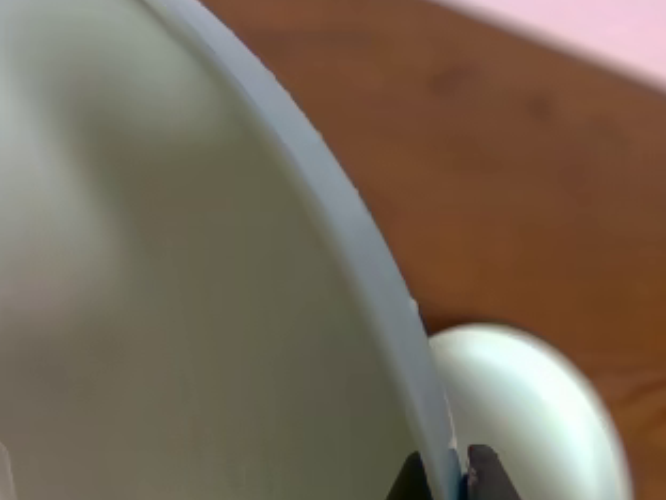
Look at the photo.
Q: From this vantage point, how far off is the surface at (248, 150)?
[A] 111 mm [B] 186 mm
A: A
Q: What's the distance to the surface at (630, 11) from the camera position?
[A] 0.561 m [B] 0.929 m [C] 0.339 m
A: A
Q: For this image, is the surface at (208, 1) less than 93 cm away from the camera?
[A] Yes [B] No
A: A
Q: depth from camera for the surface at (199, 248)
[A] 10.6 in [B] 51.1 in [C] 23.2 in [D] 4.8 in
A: D
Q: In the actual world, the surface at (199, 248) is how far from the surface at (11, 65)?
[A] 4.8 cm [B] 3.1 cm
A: A
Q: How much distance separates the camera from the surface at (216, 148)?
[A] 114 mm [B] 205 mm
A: A
